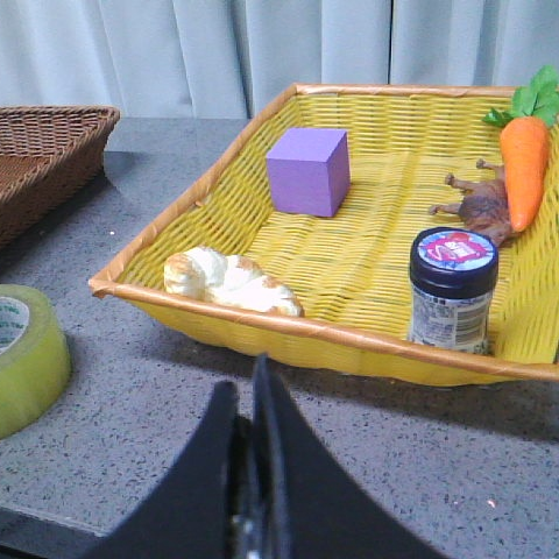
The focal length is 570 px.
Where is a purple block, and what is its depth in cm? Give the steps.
Location: (309, 160)
Opposite edges: (308, 128), (308, 213)
Size in the image = 213 - 128 = 85 px
Real size ~ 8.2 cm
Depth = focal length * real size / size in the image = 570 * 8.2 / 85 = 55.0 cm
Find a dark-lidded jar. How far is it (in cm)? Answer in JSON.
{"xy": [454, 262], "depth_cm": 32.0}
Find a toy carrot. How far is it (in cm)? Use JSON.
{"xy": [537, 104], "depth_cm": 53.3}
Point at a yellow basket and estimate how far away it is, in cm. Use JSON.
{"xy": [412, 136], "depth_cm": 61.1}
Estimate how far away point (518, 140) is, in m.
0.492
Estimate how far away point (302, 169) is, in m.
0.510
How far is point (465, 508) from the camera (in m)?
0.291
